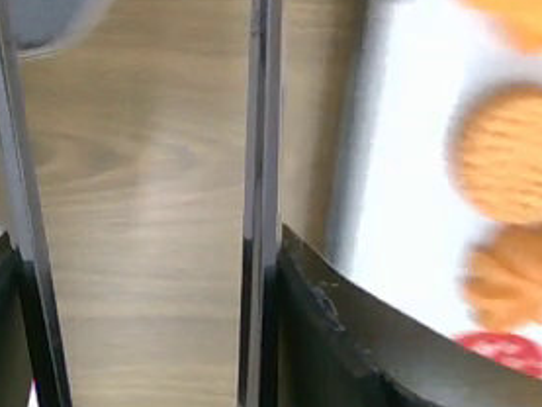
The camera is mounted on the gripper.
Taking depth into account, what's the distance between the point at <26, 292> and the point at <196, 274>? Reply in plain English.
approx 159 mm
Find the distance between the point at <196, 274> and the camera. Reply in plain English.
About 285 mm.
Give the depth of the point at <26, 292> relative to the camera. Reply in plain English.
Estimated at 127 mm.
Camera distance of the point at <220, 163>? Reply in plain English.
The point at <220, 163> sits about 273 mm away.
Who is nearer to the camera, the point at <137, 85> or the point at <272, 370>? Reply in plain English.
The point at <272, 370> is closer.
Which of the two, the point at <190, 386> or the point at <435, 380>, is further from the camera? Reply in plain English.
The point at <190, 386> lies farther out.
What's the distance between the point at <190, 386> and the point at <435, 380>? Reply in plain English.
I'd say 232 mm.
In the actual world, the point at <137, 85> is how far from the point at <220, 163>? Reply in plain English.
It comes to 41 mm.
